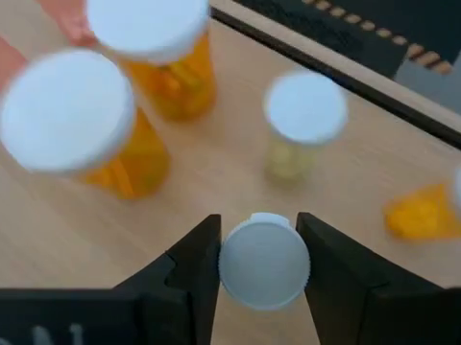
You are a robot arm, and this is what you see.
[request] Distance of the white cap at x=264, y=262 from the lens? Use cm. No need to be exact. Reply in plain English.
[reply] The estimated depth of the white cap at x=264, y=262 from the camera is 9 centimeters.
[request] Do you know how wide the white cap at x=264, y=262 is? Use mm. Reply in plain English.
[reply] A grasp on the white cap at x=264, y=262 requires a jaw opening of about 26 millimeters.
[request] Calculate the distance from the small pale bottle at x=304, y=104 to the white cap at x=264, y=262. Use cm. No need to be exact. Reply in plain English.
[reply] Measured in 3D, the distance from the small pale bottle at x=304, y=104 to the white cap at x=264, y=262 is 5 centimeters.
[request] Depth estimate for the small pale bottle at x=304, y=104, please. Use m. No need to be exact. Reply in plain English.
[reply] The small pale bottle at x=304, y=104 is at a depth of 0.10 meters.
